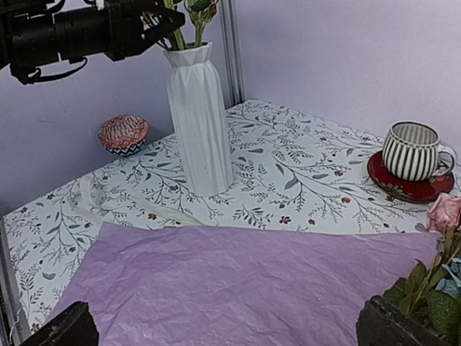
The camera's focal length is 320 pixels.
Question: Suppose the white vase is dragged straight away from the grey striped mug. Which way does it move in the camera's view, left or right?
Answer: Left.

Question: If I drag the grey striped mug straight toward the white vase, which way does it move in the image, right or left?
Answer: Left.

